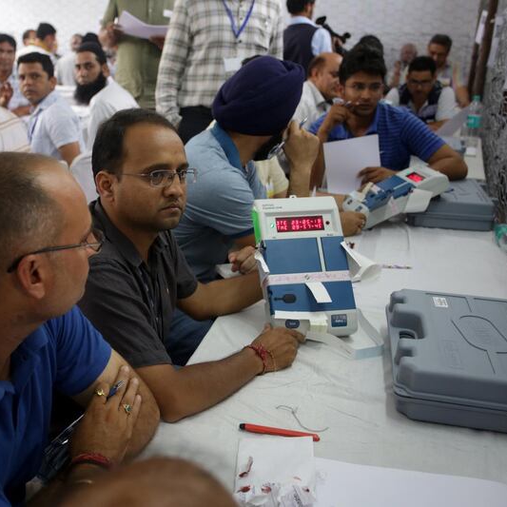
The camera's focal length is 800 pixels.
[INFO] farther one between the red pen and the surface at (88, 56): The surface at (88, 56)
[INFO] spatial distance the water bottle located at (473, 122) to the red pen located at (276, 431): 2.77 metres
[INFO] distance from camera to the paper on table located at (403, 488): 1.17 metres
[INFO] distance between the black-framed glasses located at (65, 247) and the paper on table located at (403, 488): 0.61 metres
[INFO] dist the surface at (319, 344) to the surface at (163, 415): 0.37 metres
